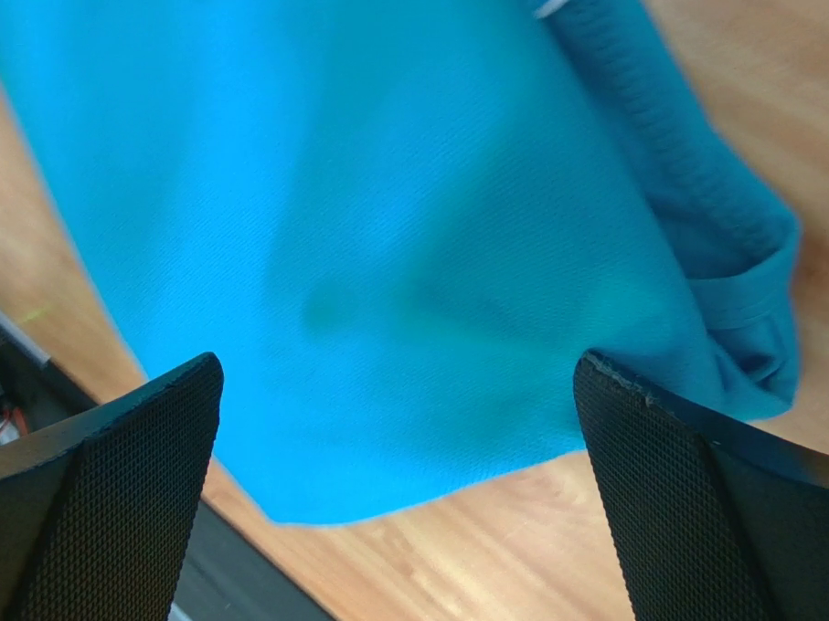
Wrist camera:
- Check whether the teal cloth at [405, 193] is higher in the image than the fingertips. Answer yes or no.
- yes
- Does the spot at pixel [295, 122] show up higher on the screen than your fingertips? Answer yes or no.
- yes
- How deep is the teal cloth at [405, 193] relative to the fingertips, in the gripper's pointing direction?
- 2.4 cm
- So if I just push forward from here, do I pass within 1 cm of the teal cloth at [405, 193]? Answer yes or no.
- no
